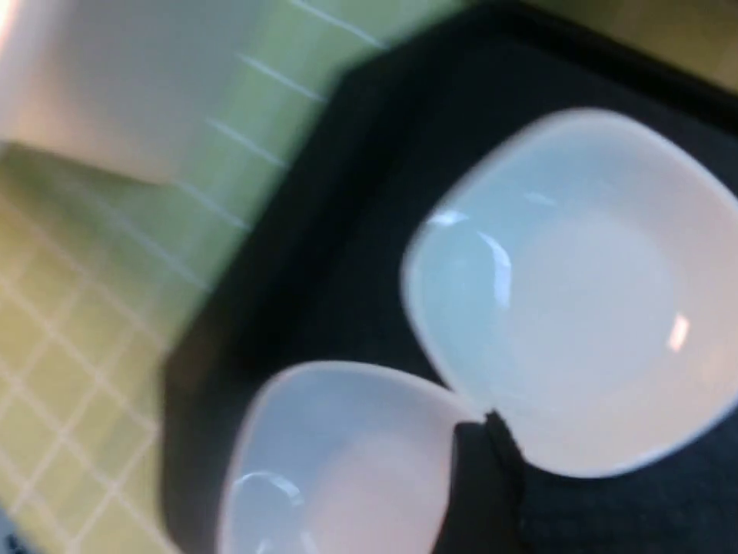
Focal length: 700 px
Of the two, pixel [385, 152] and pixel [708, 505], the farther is pixel [385, 152].
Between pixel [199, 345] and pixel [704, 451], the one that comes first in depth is pixel [704, 451].
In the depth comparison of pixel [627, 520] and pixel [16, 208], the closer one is pixel [627, 520].
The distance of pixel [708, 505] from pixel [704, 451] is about 20 mm.
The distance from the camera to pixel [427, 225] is 315 mm.
